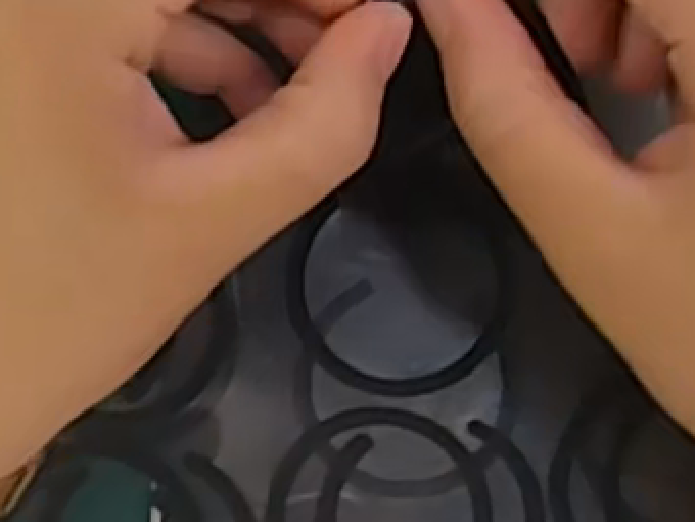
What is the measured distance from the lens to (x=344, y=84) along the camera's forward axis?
217mm

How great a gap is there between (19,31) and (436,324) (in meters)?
0.152

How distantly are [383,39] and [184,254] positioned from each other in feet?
0.171

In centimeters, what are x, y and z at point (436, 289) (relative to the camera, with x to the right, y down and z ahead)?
(2.1, 0.7, 31.5)

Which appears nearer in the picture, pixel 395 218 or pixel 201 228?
pixel 201 228

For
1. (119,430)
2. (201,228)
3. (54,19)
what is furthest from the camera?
(119,430)

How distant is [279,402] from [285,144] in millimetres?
114

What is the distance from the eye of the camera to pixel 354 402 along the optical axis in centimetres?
31.4

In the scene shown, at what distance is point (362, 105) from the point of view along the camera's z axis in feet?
0.721

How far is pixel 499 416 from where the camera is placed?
31.5 centimetres

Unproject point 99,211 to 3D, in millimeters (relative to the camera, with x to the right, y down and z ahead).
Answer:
(-39, -8, 200)

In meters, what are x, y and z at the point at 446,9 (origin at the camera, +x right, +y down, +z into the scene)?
(0.018, -0.045, 0.227)

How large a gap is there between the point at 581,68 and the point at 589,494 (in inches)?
4.87

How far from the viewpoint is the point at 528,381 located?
31.5 centimetres

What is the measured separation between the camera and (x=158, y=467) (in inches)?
12.19

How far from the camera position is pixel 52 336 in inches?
8.25

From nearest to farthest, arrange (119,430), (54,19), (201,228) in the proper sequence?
1. (54,19)
2. (201,228)
3. (119,430)

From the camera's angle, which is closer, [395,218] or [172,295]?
[172,295]

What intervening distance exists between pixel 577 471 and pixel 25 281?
0.540 ft

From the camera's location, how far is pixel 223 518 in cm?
31.1

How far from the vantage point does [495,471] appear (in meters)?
0.316

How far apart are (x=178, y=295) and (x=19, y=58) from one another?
5.0 cm

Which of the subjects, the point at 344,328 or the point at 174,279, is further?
the point at 344,328
